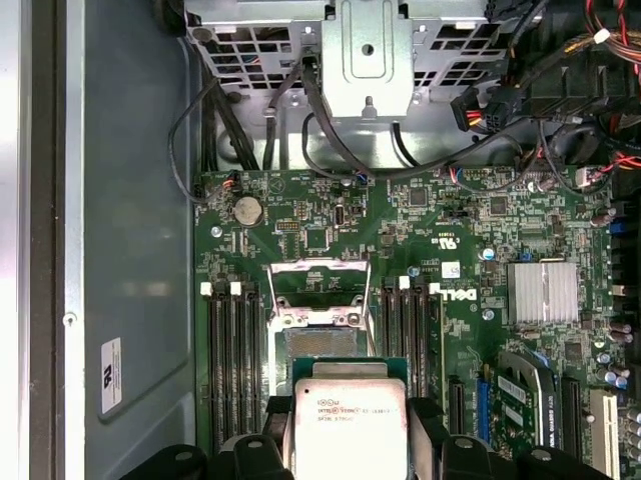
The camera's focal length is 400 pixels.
Query: Where in the image can you see a silver heatsink?
Result: column 546, row 292
Query: Is the surface at column 155, row 237 less than 20 inches from the camera?
Result: Yes.
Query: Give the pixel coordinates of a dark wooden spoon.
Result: Dark wooden spoon not found.
